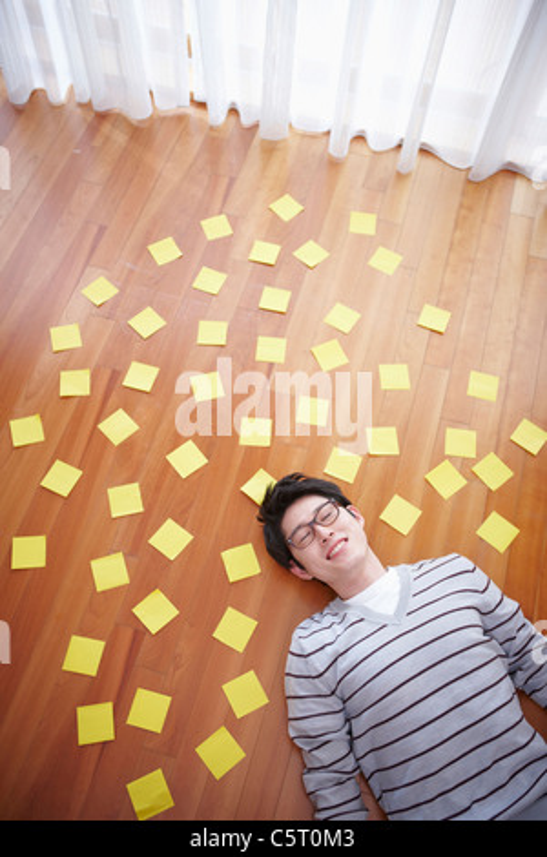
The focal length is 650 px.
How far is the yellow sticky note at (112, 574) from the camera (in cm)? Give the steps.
Opposite edges: (92, 578), (127, 568)
True size: about 10.2 cm
Size in the image = sqrt((127 - 92)^2 + (578 - 568)^2) = 36 px
Distance from the camera = focal length * true size / size in the image = 650 * 10.2 / 36 = 184.2 cm
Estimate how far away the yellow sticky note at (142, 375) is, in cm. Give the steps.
Opposite edges: (126, 372), (155, 382)
True size: about 9.8 cm
Size in the image = sqrt((155 - 126)^2 + (382 - 372)^2) = 31 px
Distance from the camera = focal length * true size / size in the image = 650 * 9.8 / 31 = 205.5 cm
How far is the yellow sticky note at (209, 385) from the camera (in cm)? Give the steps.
Opposite edges: (190, 387), (223, 387)
True size: about 10.5 cm
Size in the image = 223 - 190 = 33 px
Distance from the camera = focal length * true size / size in the image = 650 * 10.5 / 33 = 206.8 cm
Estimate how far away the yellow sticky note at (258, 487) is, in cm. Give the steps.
Opposite edges: (269, 473), (248, 498)
True size: about 9.5 cm
Size in the image = sqrt((269 - 248)^2 + (498 - 473)^2) = 33 px
Distance from the camera = focal length * true size / size in the image = 650 * 9.5 / 33 = 187.1 cm
